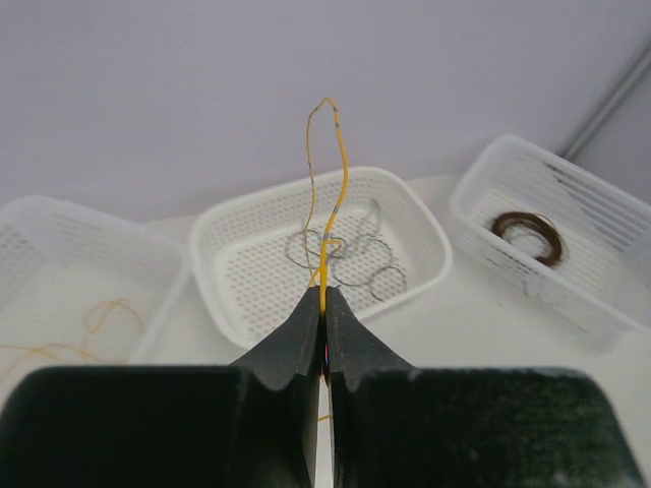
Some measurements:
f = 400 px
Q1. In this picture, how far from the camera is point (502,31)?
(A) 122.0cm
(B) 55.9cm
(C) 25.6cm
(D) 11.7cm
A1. (B) 55.9cm

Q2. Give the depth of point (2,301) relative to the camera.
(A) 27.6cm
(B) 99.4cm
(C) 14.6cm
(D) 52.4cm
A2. (D) 52.4cm

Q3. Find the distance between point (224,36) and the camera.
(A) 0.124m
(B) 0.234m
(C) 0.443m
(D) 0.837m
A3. (C) 0.443m

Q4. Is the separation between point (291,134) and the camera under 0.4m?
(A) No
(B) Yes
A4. (A) No

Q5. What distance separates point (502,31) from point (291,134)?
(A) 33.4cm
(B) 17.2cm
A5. (A) 33.4cm

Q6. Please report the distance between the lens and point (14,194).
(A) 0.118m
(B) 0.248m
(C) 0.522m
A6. (C) 0.522m

